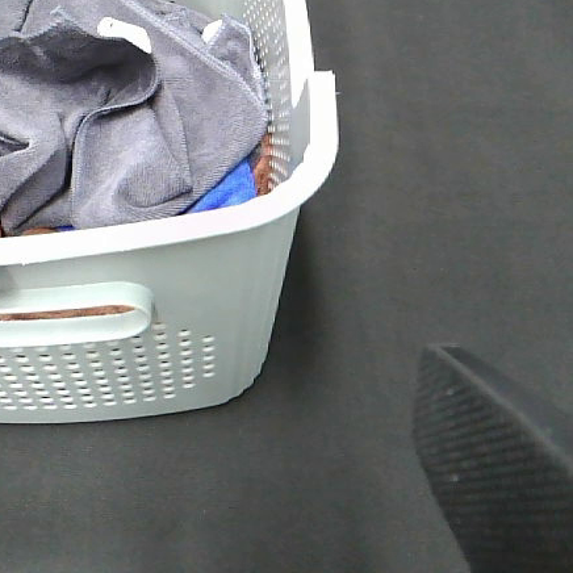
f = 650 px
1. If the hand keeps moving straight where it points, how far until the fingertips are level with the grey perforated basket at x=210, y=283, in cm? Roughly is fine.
12
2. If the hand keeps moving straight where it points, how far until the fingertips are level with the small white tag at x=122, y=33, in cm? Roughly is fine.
29
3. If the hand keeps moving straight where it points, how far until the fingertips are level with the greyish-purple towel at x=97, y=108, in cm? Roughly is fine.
32
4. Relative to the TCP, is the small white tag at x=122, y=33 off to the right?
nope
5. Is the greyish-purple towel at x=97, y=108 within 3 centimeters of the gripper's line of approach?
nope
